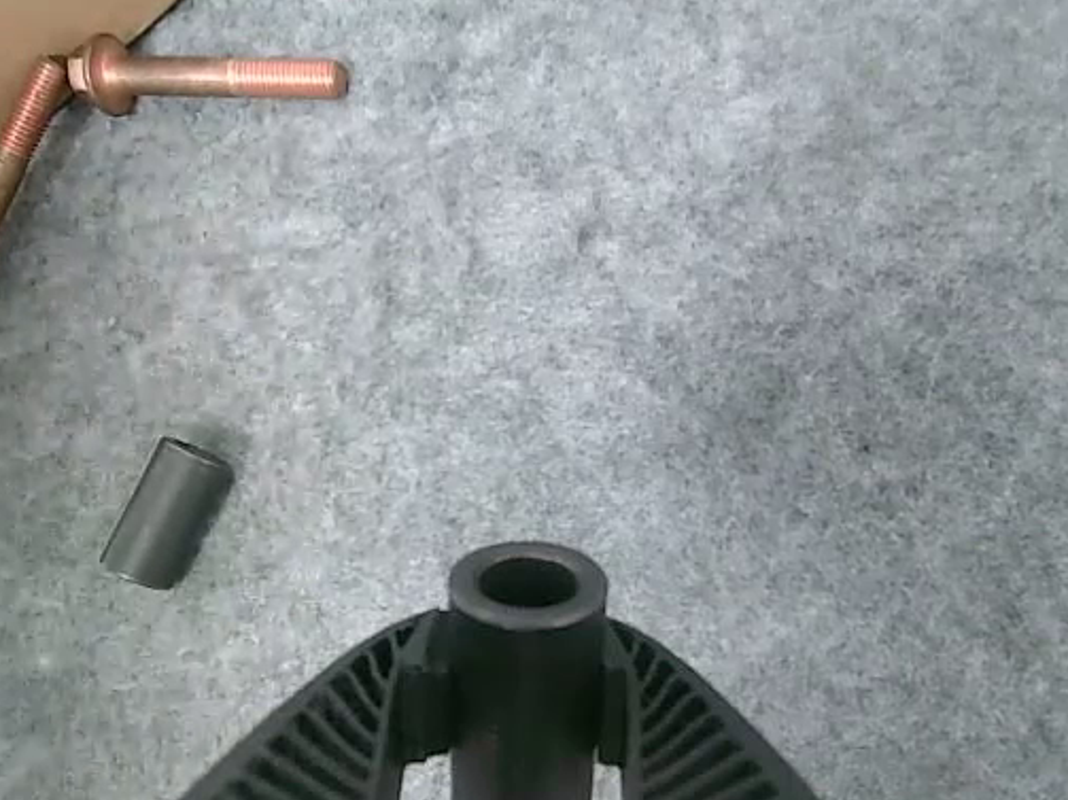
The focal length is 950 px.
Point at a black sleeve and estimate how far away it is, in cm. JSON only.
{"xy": [521, 767], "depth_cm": 12.3}
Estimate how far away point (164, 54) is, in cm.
26.5
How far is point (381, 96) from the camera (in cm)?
24.6
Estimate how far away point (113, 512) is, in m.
0.25
